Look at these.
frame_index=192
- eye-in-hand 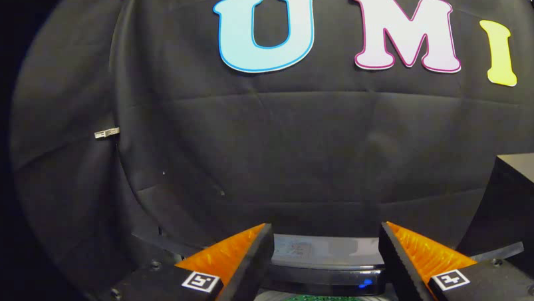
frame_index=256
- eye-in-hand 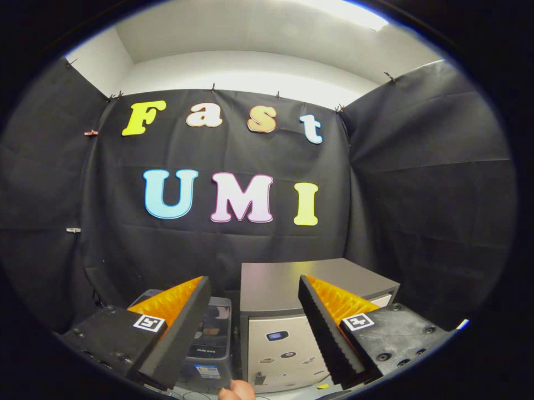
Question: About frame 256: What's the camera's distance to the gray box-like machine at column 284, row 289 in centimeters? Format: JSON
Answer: {"result_cm": 36.5}

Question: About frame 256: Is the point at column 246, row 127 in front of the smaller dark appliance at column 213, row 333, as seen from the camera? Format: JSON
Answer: {"result": false}

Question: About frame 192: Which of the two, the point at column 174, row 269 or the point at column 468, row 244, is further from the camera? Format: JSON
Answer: {"result": "point at column 468, row 244"}

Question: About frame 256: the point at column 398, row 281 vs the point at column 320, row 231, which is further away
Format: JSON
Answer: {"result": "point at column 320, row 231"}

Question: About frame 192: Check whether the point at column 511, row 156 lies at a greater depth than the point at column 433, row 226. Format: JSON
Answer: {"result": false}

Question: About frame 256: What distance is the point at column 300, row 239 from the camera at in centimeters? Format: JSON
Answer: {"result_cm": 105.9}

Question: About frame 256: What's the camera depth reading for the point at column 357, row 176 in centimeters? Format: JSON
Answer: {"result_cm": 110.6}

